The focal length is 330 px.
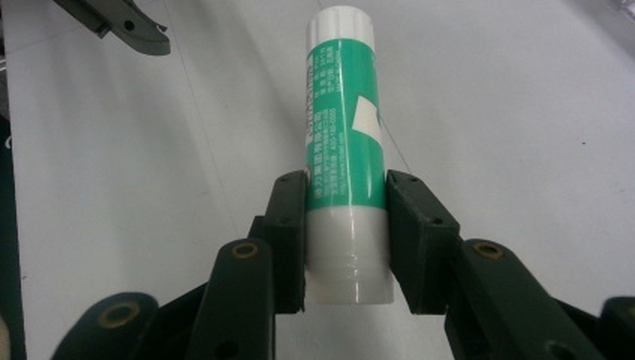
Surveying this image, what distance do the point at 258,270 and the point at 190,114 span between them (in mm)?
146

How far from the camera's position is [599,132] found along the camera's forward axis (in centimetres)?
16.4

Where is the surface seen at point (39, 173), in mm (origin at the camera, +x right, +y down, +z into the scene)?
(-153, -3, 178)

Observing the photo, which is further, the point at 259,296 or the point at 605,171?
the point at 605,171

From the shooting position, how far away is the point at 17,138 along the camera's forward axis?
0.185 metres

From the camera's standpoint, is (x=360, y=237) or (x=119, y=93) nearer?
(x=360, y=237)

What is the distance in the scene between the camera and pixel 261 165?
0.171 meters

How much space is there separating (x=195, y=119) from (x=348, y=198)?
0.435ft

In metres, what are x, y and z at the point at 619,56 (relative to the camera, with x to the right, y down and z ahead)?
(0.165, -0.067, 0.177)

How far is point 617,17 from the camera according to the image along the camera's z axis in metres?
0.185

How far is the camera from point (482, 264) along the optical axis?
63mm

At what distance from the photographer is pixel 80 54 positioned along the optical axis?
7.96 inches

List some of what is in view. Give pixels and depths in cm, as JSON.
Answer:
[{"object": "green-and-white cylindrical glue stick", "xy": [342, 143], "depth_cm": 8.3}]

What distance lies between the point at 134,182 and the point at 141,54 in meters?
0.083

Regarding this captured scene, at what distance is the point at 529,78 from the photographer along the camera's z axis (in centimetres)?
17.6

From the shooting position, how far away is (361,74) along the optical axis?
88 mm

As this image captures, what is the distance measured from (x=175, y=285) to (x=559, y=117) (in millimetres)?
211

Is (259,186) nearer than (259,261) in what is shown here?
No
